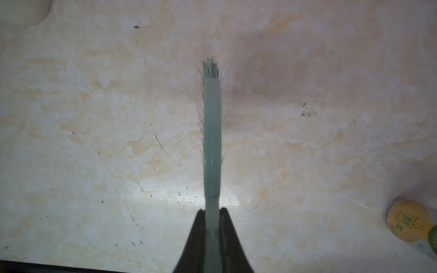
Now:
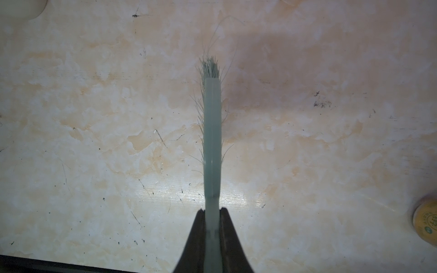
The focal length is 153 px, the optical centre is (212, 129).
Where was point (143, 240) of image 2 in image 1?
[141, 241]
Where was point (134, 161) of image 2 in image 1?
[133, 165]
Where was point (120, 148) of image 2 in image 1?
[119, 153]
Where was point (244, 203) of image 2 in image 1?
[238, 204]
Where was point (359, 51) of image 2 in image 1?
[341, 68]
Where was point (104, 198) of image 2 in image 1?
[102, 201]
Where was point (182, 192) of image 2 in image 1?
[179, 194]
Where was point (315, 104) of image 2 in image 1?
[302, 114]
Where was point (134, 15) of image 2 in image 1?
[136, 26]
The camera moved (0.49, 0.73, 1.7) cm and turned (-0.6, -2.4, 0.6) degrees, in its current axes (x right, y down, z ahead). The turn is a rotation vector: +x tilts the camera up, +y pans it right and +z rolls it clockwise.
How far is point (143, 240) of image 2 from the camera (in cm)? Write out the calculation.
In image 1: (141, 241)
Lens distortion: small, but non-square pixels can throw off triangulation
Estimated depth ≈ 26.7 cm
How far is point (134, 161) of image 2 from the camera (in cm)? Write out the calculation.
In image 1: (133, 165)
Lens distortion: small
Without the rotation = (133, 165) rotated by (0.6, 2.4, -0.6) degrees = (141, 163)
Disparity in x = 141 - 134 = 7 px, too small to triangulate
Estimated depth ≈ 26.2 cm
